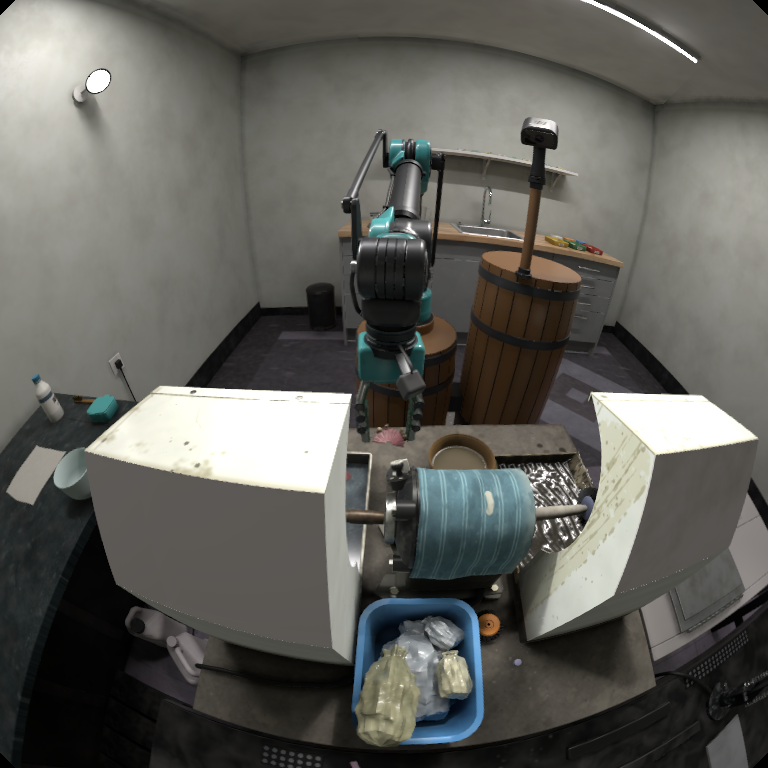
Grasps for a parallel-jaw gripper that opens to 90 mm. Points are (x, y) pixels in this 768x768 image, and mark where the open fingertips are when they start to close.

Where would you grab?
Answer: [[620, 719], [623, 744]]

